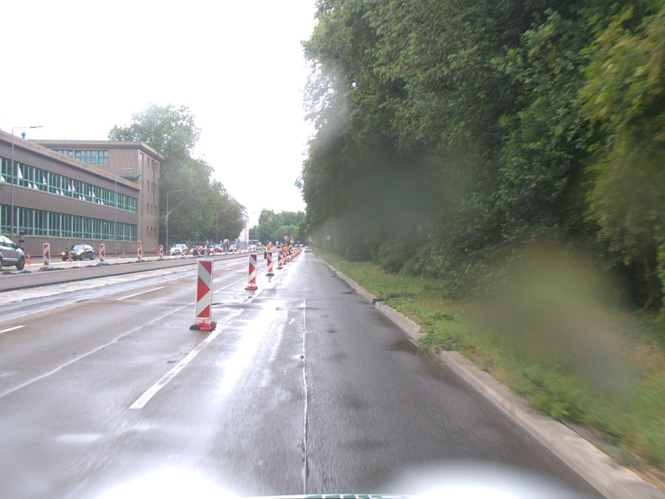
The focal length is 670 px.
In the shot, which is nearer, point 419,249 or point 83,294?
point 83,294

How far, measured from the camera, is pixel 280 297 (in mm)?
20053

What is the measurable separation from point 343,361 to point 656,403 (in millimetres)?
4369

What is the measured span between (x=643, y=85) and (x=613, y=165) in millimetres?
2089

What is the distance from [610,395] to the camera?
242 inches

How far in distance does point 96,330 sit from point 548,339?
7.65 metres

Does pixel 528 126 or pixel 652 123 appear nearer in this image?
pixel 652 123

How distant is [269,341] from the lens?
37.3 feet

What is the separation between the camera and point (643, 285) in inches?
545

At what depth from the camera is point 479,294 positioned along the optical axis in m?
15.7

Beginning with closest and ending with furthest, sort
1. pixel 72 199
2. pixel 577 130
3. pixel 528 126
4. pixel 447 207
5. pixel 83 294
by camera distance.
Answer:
pixel 577 130 < pixel 528 126 < pixel 447 207 < pixel 83 294 < pixel 72 199

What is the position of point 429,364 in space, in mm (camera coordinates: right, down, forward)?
(1441, 1626, 9994)

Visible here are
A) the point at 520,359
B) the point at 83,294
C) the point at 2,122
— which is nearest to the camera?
the point at 520,359

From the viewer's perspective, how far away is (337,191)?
6308 centimetres

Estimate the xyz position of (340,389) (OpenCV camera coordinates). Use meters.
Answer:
(0.09, 1.49, 7.51)

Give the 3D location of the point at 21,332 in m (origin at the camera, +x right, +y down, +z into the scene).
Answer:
(-5.31, 1.35, 11.37)

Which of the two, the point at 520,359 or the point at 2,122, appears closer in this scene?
the point at 520,359

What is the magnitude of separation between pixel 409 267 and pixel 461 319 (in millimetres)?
15860

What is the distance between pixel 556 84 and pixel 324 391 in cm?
976

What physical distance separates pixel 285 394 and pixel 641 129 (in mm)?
4932

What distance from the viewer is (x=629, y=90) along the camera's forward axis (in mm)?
7793

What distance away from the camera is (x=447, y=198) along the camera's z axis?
49.5ft

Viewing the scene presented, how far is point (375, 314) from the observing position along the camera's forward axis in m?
15.8
